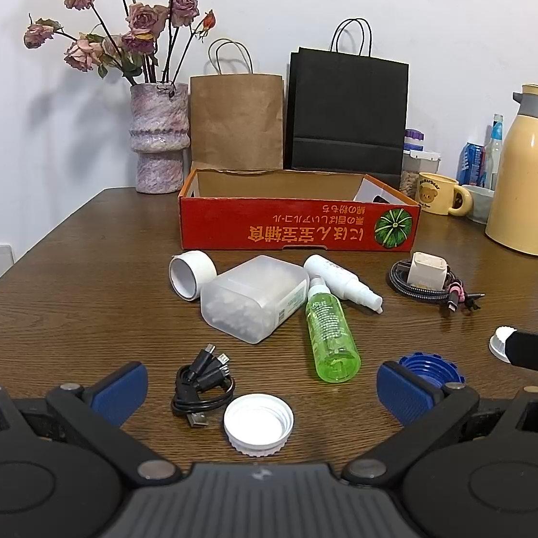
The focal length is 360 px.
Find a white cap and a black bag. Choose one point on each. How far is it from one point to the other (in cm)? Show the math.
White cap: pixel (258, 418), depth ≈ 20.3 cm
Black bag: pixel (347, 109), depth ≈ 68.7 cm
Offset across the image ≈ 47.3 cm
Depth offset = 68.7 − 20.3 = 48.4 cm
Total distance = √(offset across the image² + depth offset²) = √(47.3² + 48.4²) = 67.7 cm
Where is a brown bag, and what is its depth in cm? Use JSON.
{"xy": [236, 121], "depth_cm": 72.6}
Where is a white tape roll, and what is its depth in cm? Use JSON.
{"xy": [192, 274], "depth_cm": 34.2}
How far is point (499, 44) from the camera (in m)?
0.703
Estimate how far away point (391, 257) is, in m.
0.474
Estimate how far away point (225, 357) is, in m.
0.251
